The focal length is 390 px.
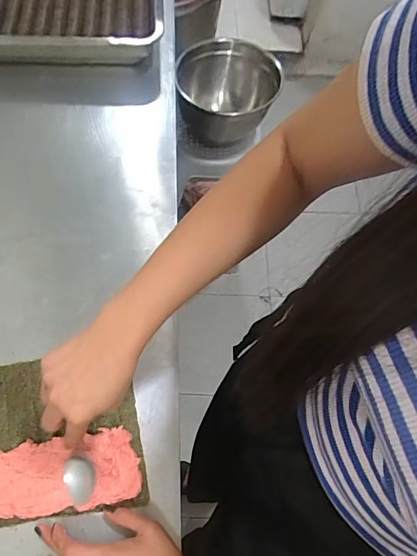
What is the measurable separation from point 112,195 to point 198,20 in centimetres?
89.9

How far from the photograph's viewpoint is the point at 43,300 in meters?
0.498

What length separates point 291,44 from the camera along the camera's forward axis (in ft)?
7.259

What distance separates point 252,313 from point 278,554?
39.78 inches

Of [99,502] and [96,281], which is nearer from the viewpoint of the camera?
[99,502]

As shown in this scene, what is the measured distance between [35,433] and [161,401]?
0.154 metres

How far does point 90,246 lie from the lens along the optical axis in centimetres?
55.7

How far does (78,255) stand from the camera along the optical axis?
0.546m

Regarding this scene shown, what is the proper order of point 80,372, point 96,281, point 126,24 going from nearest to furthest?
point 80,372, point 96,281, point 126,24

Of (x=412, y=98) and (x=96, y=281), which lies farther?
(x=96, y=281)

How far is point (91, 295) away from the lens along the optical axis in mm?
513

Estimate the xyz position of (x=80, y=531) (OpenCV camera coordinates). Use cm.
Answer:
(-13.2, 26.5, 33.5)

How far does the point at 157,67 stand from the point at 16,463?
0.679 metres

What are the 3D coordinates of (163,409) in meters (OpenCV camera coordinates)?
(-0.056, 0.162, 0.442)

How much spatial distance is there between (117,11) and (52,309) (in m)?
0.606

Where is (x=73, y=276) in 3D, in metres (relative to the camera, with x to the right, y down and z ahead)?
(-0.189, 0.005, 0.527)

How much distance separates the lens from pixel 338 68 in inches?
89.86

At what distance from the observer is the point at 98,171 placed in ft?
2.070

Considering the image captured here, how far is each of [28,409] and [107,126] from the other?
1.548 ft

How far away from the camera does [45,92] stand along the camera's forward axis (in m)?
0.703

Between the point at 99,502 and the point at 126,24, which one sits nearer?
the point at 99,502

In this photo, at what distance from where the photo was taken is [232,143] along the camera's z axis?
4.115 feet

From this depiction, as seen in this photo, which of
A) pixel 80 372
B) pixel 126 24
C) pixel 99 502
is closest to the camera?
pixel 80 372
